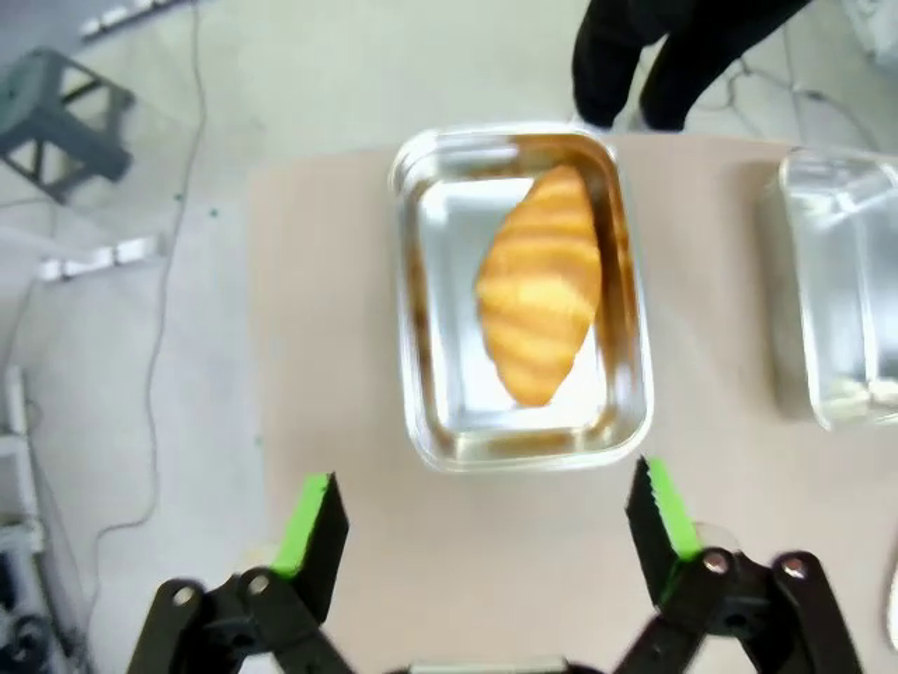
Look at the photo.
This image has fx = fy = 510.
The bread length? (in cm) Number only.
13.5

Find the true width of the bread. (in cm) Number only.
7.0

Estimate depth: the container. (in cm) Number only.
27.4

